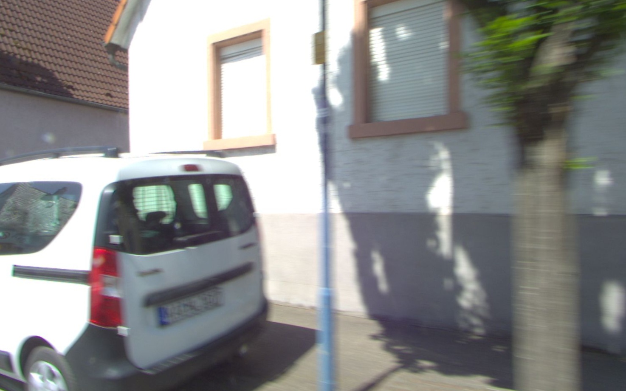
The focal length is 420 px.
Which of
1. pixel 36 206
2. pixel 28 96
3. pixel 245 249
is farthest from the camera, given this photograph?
pixel 28 96

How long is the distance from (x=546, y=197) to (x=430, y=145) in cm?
235

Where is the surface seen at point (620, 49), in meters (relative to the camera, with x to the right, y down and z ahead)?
(1.42, -0.65, 1.96)

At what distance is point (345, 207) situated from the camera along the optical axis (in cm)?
484

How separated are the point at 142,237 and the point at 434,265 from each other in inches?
118

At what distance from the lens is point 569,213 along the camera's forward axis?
211 cm

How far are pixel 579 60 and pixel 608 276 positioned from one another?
7.88 feet

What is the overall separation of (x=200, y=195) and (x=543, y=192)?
2119mm

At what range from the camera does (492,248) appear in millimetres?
4080

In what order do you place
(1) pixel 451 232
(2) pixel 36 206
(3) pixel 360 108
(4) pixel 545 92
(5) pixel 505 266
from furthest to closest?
(3) pixel 360 108 > (1) pixel 451 232 > (5) pixel 505 266 > (2) pixel 36 206 > (4) pixel 545 92

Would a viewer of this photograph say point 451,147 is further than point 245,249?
Yes

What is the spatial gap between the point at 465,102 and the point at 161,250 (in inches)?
127

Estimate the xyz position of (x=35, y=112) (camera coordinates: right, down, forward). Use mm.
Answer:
(-7431, -2132, 11051)

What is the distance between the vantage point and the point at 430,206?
4419mm

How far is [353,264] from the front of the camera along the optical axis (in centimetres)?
481

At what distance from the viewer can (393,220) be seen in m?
4.57

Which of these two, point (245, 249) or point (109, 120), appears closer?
point (245, 249)

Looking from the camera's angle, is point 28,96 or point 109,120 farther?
point 109,120

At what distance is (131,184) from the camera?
251 centimetres

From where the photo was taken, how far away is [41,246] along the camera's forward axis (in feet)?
8.79

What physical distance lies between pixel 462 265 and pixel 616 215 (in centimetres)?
135

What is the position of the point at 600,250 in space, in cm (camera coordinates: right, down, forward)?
(247, 46, 362)

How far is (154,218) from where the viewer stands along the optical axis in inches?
108
